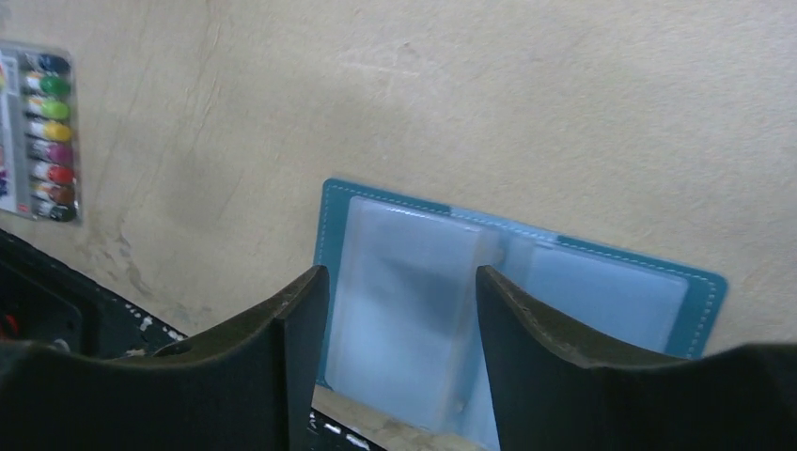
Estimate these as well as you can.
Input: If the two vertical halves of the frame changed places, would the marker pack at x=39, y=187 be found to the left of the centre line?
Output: no
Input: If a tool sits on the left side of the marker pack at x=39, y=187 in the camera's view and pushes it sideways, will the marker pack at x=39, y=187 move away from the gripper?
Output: no
